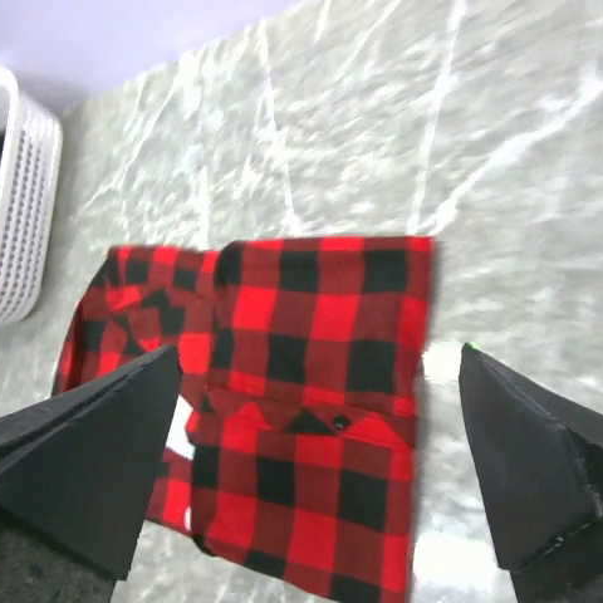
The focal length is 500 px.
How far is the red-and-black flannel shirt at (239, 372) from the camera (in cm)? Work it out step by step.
Real size ≈ 27.3 cm
Edge pixels: (225, 557), (249, 242)
Size in the image = √((249 − 225)² + (557 − 242)²) = 316 px
Depth = focal length × real size / size in the image = 500 × 27.3 / 316 = 43.2 cm
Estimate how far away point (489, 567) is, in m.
0.336
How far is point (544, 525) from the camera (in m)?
0.089
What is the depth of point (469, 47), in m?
0.422
